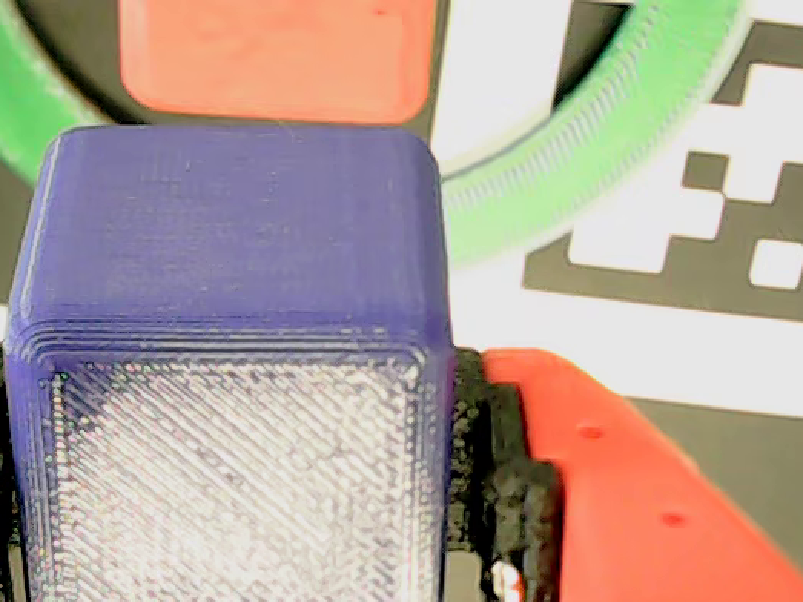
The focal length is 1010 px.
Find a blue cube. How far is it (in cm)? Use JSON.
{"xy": [229, 346], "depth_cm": 10.3}
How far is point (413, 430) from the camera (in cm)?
10.8
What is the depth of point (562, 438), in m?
0.111
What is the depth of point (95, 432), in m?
0.104
